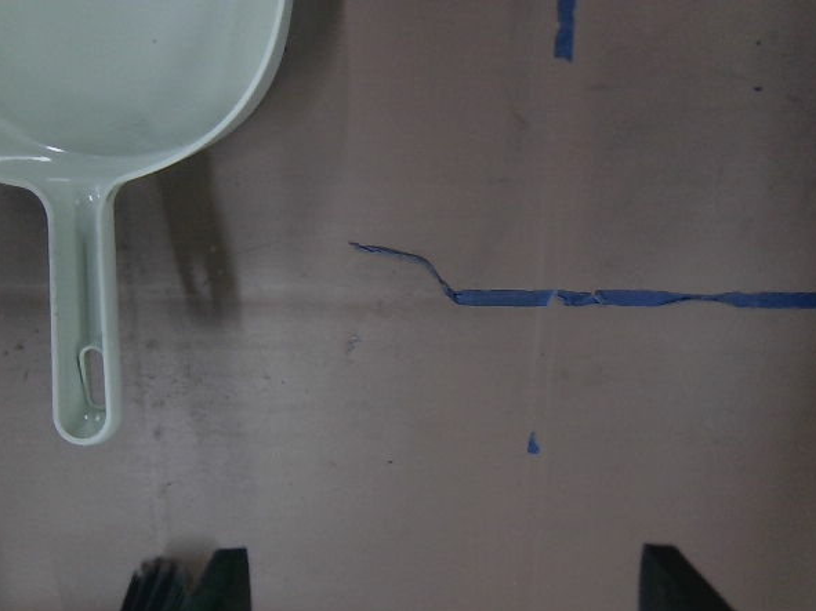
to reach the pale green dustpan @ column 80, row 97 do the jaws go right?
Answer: no
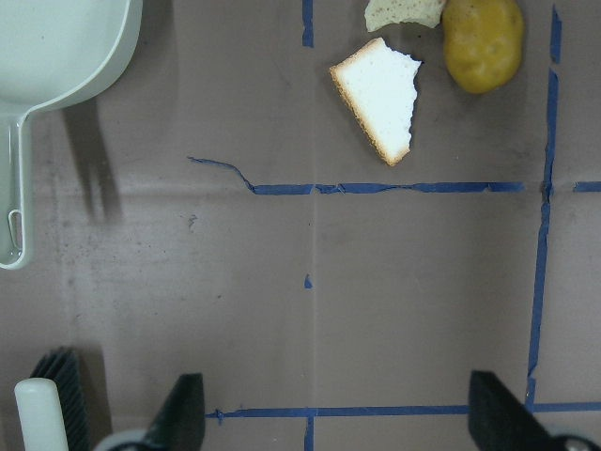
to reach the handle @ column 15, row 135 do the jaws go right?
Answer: no
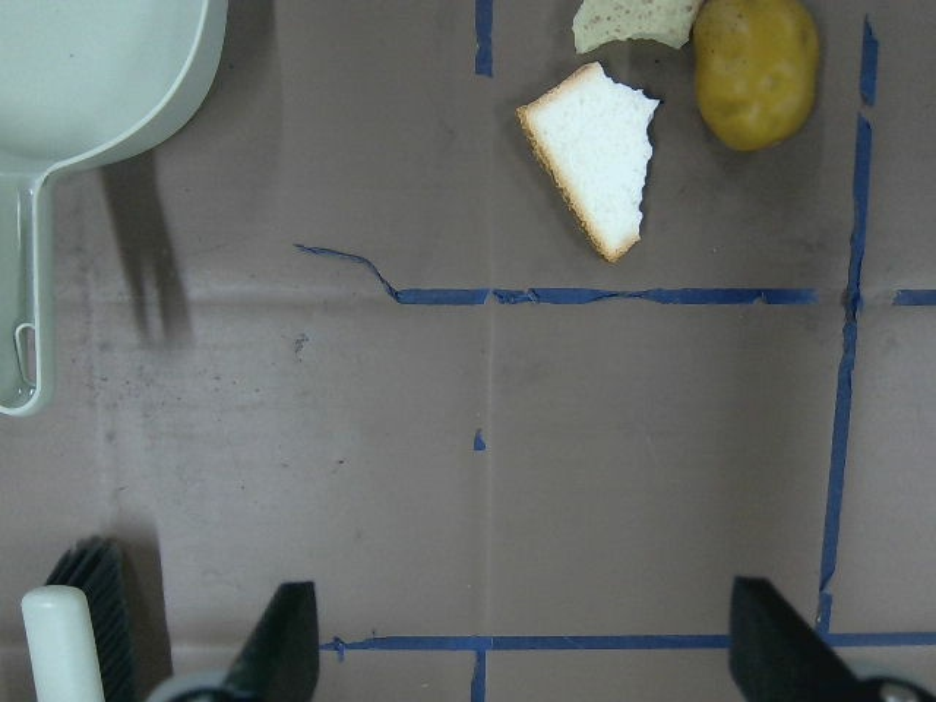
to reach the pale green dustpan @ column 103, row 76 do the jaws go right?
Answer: no
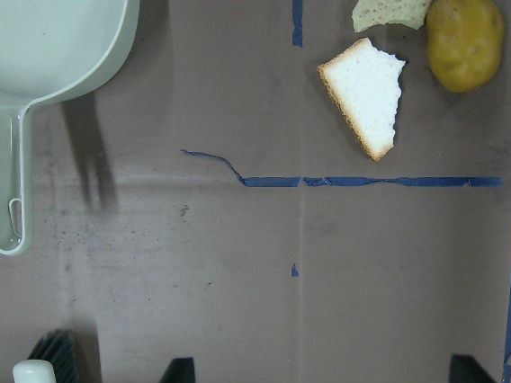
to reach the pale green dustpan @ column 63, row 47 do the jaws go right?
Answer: no
